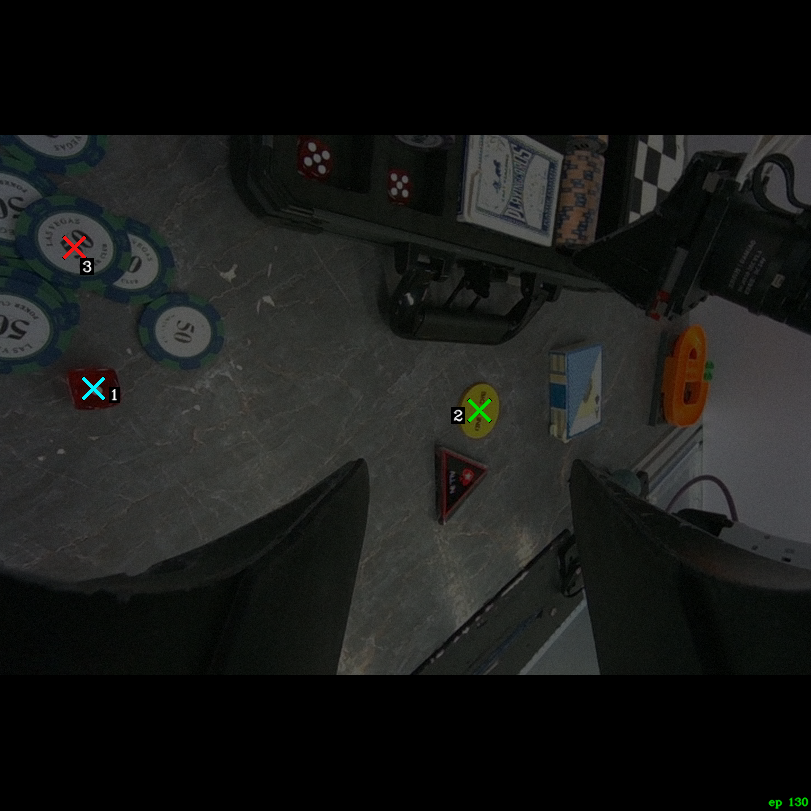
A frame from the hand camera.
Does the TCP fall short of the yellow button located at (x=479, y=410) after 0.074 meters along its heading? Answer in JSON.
{"answer": true}
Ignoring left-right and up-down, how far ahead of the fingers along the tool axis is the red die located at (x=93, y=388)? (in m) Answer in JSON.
{"answer_m": 0.067}
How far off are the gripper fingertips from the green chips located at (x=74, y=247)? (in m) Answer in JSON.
{"answer_m": 0.208}
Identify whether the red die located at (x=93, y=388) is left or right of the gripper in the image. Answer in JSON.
{"answer": "left"}
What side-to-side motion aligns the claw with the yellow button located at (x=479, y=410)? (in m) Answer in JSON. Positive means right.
{"right_m": 0.007}
